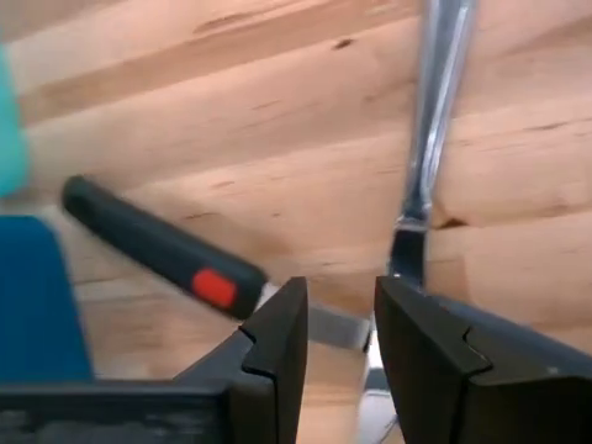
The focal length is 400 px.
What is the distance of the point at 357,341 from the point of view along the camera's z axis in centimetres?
18.4

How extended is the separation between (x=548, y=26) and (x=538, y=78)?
0.065 feet

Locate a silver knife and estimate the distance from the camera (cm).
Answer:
[437,111], 16.6 cm

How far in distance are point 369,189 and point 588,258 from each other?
0.096 metres

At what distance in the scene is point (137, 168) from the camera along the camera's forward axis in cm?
21.0

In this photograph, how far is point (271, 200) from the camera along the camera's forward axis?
0.192 metres

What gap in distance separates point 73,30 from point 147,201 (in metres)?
0.098

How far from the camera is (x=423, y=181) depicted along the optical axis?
0.559 ft

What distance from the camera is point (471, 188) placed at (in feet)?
0.564

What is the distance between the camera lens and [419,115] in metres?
0.167

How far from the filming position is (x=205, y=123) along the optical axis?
19.7 cm

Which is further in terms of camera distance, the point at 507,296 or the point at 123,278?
the point at 123,278

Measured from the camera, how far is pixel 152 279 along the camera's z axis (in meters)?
0.216

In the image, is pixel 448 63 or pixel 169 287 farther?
pixel 169 287

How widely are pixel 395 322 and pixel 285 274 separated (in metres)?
0.111

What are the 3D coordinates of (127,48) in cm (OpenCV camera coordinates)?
(-8.5, -8.8, 20.5)

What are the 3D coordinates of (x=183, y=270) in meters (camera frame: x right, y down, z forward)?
(-0.050, 0.022, 0.181)
